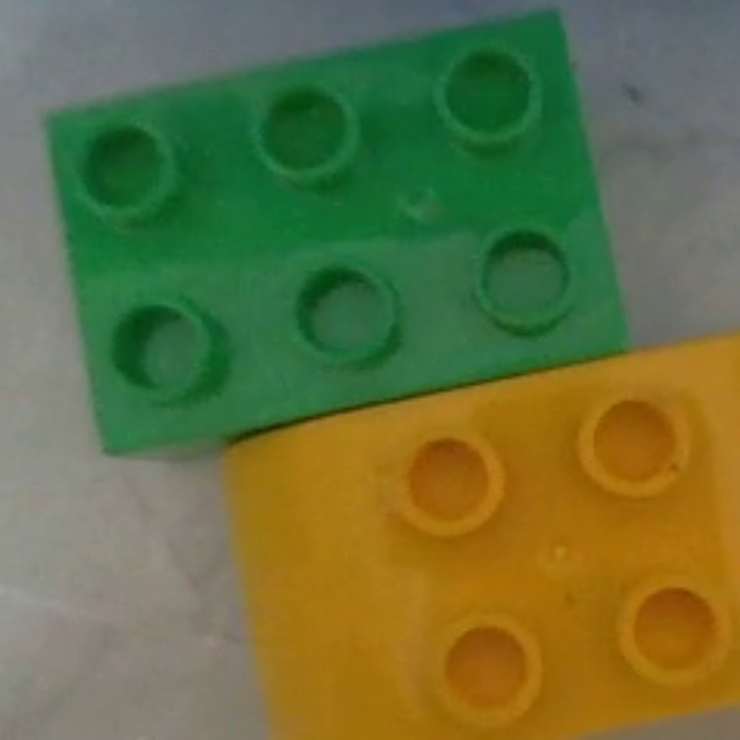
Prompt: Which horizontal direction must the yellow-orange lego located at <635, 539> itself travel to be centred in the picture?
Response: left

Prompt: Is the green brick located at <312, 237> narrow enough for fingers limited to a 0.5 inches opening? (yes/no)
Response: no

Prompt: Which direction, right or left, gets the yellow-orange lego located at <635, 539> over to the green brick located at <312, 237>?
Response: left

